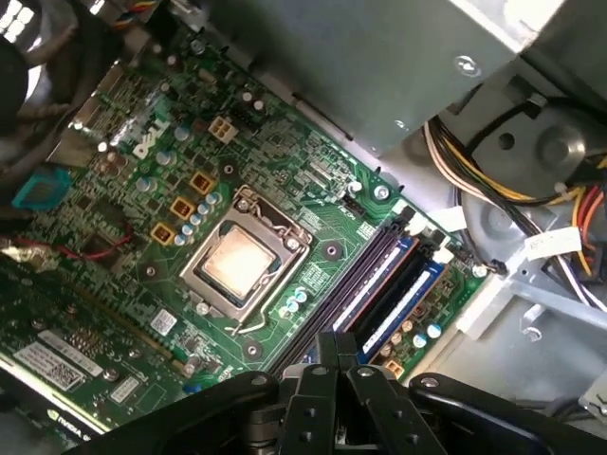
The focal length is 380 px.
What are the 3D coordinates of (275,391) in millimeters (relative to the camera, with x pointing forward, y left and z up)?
(108, 8, -46)

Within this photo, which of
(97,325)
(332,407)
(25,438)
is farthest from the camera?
(25,438)

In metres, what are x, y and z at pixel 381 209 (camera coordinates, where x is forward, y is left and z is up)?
(0.214, -0.044, 0.012)

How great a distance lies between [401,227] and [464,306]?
0.230 ft

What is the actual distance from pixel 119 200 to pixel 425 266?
0.176 meters

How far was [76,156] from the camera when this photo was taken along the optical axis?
0.694 feet

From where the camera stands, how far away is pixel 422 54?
93 mm

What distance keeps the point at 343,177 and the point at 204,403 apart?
0.484 feet

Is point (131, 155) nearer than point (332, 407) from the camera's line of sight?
No

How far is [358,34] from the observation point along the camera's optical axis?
0.348 ft

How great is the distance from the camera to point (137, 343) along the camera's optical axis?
0.205 metres

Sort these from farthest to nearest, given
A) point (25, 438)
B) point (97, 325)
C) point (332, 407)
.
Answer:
point (25, 438) > point (97, 325) > point (332, 407)

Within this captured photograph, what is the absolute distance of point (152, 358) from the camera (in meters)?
0.203

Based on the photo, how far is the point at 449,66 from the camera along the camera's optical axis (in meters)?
0.089

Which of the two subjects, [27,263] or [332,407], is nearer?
[332,407]

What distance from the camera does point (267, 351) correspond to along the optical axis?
0.721 feet

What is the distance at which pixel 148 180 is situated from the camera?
20.8cm

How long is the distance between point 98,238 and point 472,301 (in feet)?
0.735

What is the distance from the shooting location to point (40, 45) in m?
0.129

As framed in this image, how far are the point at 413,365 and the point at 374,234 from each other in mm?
82

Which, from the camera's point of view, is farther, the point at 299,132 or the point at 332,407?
the point at 299,132

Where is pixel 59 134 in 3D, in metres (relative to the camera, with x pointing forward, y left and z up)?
(0.166, 0.110, 0.044)
